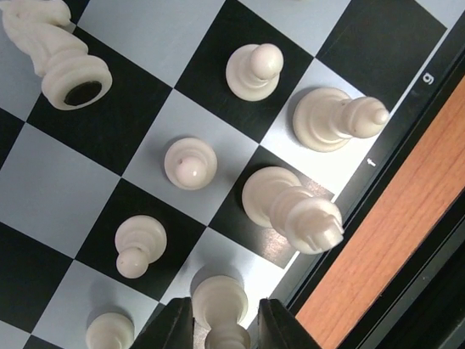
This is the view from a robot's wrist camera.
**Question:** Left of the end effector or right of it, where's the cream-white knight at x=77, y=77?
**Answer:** Left

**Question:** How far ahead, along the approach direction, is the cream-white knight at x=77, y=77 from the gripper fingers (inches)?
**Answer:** About 0.6in

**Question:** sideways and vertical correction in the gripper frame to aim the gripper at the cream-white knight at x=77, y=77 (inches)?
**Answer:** 1.5in left, 2.5in up

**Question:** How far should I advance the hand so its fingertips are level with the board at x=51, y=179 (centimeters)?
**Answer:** About 2.2cm

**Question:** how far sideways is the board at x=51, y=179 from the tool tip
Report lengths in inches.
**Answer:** 2.1in left

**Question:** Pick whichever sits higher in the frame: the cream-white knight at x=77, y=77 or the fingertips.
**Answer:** The cream-white knight at x=77, y=77

